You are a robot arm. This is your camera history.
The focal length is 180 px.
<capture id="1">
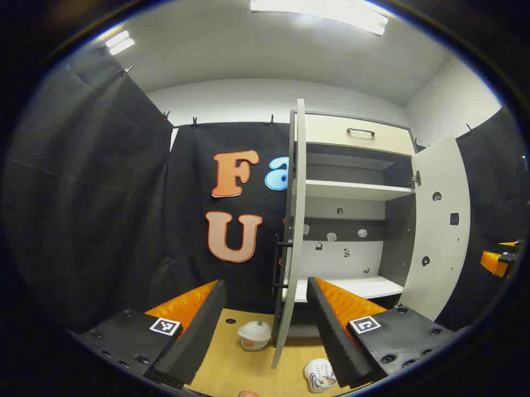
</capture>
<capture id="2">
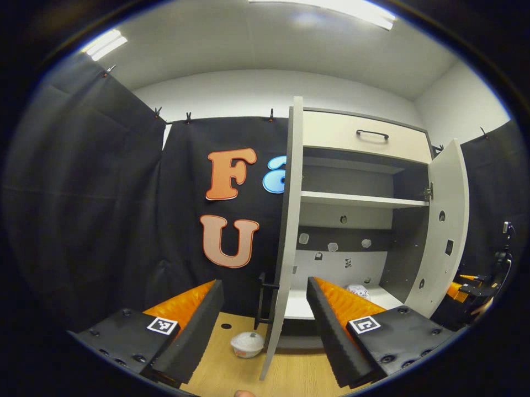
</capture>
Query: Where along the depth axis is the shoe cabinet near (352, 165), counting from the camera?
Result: 0.671 m.
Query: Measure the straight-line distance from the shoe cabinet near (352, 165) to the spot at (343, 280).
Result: 0.620 m.
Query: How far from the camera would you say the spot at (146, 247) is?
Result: 0.757 m.
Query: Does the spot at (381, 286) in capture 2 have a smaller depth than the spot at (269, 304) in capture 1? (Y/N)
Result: Y.
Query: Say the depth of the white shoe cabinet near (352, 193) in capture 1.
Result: 0.701 m.
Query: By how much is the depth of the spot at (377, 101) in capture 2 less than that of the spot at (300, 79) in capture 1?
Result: 0.406 m.
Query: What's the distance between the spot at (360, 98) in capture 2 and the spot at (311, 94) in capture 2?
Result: 0.655 m.
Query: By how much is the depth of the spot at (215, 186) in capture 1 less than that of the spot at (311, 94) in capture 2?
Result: 0.606 m.
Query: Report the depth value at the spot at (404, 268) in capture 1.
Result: 0.530 m.
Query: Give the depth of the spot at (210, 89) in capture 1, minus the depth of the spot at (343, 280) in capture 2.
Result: 1.317 m.
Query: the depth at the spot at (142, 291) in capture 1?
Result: 0.646 m.
